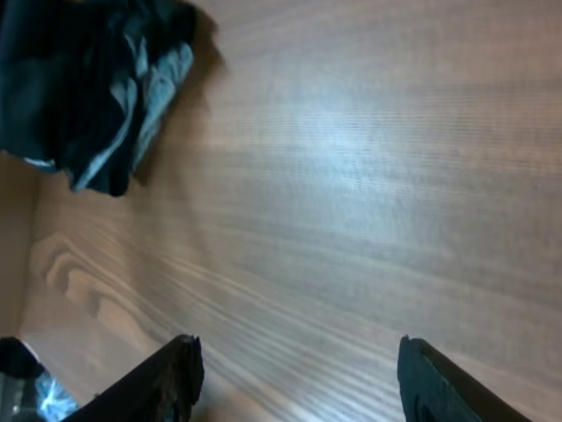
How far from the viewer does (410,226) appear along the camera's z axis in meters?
0.29

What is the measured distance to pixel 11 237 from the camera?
794mm

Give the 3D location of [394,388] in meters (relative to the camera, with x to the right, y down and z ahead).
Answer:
(0.084, 0.130, 0.286)

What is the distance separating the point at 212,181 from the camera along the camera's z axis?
0.45 metres

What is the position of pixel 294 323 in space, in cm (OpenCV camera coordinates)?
(1.2, 10.1, 35.3)

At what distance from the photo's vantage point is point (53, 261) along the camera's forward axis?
0.73 m

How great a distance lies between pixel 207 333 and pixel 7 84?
1.124 feet

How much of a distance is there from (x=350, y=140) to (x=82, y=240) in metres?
0.52

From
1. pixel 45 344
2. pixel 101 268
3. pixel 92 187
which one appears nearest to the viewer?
pixel 92 187

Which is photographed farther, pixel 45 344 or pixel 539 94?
pixel 45 344

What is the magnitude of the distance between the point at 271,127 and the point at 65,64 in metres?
0.23

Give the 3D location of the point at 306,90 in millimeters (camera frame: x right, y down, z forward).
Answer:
(24, -112, 369)

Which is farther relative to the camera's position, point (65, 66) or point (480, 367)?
point (65, 66)

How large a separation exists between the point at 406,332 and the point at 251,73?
0.976ft

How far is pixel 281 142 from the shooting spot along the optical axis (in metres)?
0.38

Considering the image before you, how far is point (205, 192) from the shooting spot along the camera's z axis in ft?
1.49

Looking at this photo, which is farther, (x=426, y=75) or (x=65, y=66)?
(x=65, y=66)

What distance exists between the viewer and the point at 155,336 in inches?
19.52

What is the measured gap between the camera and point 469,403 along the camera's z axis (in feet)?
0.20

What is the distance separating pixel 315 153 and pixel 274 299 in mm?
140

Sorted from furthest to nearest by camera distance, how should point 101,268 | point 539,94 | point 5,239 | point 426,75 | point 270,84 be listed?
point 5,239 > point 101,268 > point 270,84 > point 426,75 > point 539,94

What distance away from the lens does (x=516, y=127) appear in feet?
0.81

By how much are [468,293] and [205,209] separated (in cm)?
29.2
